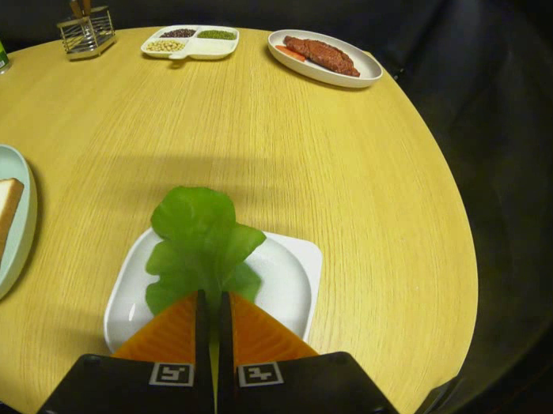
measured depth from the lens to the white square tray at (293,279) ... 18.9 centimetres
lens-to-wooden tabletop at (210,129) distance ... 25.4 centimetres
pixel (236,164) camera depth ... 23.6 centimetres
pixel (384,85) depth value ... 39.4 centimetres
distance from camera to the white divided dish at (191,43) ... 32.5 centimetres
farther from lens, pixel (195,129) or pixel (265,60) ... Pixel (265,60)
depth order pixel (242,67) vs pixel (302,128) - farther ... Pixel (242,67)
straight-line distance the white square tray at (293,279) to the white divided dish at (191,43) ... 41.4 centimetres
